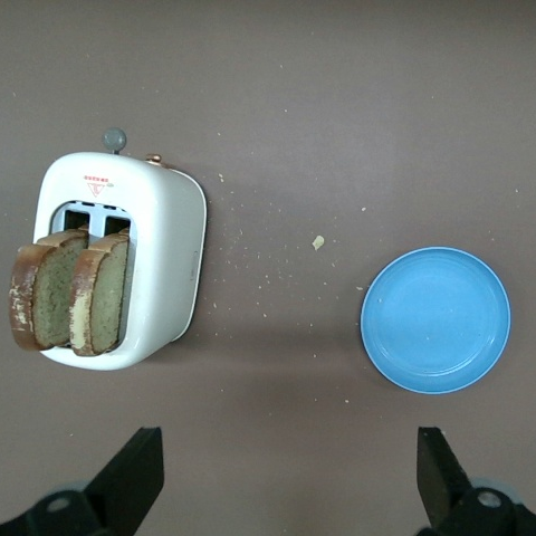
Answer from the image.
Q1. In the image, to point at the slice @ (x=40, y=285), up or down for the end effector?
A1. up

Q2. How far does the slice @ (x=40, y=285) sit to either side of the jaws in mm?
A2. left 231mm

Q3. How far forward must the end effector still travel before its fingertips draw level with the slice @ (x=40, y=285) in mm?
A3. about 210mm

